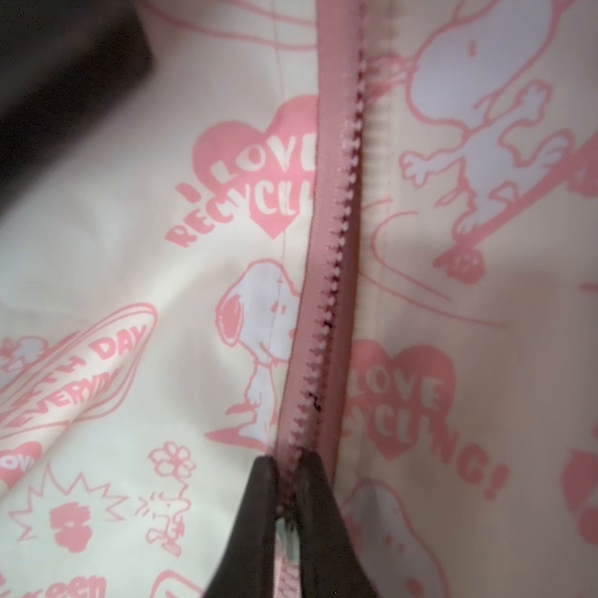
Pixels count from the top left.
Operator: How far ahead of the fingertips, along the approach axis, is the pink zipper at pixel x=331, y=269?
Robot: Depth-wise, along the approach, the pink zipper at pixel x=331, y=269 lies in front of the fingers by 2.7 cm.
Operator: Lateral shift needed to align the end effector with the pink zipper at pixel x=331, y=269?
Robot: The sideways correction needed to align the end effector with the pink zipper at pixel x=331, y=269 is 1.3 cm to the right.
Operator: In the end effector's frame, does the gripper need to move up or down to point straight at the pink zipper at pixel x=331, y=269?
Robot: To aim directly at the pink zipper at pixel x=331, y=269, the end effector must shift, in its own frame, up.
